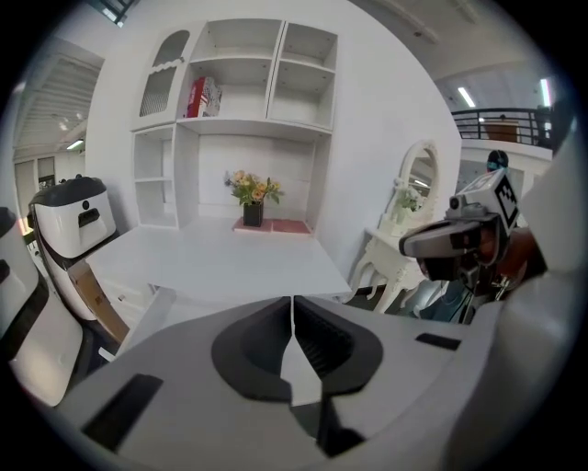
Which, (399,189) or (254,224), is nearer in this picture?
(254,224)

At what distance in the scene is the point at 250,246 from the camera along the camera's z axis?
55.4 centimetres

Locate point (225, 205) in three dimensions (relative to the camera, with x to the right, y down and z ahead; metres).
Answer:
(-0.413, -0.170, 0.796)

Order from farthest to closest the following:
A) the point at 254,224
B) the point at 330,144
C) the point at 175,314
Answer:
the point at 254,224 → the point at 330,144 → the point at 175,314

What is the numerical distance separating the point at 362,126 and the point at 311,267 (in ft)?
3.088

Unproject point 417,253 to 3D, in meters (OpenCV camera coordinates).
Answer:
(0.148, 0.024, 0.131)

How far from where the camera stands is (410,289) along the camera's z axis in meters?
0.739

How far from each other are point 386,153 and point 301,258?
97.7 cm

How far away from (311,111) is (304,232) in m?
0.711

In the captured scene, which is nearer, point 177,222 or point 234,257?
point 234,257

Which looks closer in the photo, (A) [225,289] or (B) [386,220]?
(A) [225,289]

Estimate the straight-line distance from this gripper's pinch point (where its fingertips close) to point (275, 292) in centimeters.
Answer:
27.3

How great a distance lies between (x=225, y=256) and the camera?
467 millimetres

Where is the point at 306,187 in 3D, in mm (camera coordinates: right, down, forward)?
(84, -285, 830)

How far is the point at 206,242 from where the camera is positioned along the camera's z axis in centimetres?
52.5

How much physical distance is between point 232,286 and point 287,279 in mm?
159

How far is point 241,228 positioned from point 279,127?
1.676 ft

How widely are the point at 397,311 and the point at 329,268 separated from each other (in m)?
1.398

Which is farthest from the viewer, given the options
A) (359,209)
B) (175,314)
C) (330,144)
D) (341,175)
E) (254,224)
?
(359,209)

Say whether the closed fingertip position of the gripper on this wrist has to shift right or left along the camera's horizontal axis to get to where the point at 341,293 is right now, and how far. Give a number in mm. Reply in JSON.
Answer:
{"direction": "right", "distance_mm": 137}

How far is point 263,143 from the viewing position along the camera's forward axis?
70.4 cm

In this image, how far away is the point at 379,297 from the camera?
4.336 ft

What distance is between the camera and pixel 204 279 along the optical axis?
350 mm

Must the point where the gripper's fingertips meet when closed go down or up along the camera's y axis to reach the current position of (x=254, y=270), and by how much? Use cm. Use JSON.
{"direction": "down", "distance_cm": 6.7}

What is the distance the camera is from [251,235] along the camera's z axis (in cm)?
64.1

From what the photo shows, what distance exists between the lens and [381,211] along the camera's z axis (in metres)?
0.994

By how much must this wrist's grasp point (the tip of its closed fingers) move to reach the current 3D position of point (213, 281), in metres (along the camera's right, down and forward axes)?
(-0.233, 0.083, 0.242)
